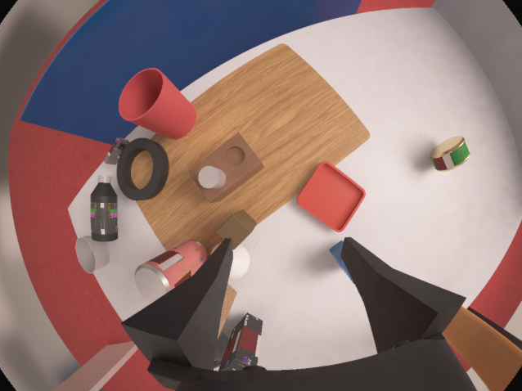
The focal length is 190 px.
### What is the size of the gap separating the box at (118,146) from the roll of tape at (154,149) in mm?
19 millimetres

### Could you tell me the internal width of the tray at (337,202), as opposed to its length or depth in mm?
73 millimetres

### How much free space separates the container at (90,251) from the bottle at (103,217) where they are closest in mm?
18 millimetres

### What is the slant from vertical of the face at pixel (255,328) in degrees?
0°

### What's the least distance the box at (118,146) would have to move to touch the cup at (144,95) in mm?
81 millimetres

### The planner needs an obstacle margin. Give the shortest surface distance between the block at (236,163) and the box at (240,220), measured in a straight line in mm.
32 millimetres

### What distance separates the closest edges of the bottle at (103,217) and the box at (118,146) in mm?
25 millimetres

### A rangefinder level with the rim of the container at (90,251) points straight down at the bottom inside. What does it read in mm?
45 millimetres

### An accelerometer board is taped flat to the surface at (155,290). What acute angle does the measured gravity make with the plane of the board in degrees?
90°

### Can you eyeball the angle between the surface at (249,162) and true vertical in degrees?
90°

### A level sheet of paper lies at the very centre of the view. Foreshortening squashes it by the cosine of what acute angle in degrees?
5°

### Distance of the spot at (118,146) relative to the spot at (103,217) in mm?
138 millimetres

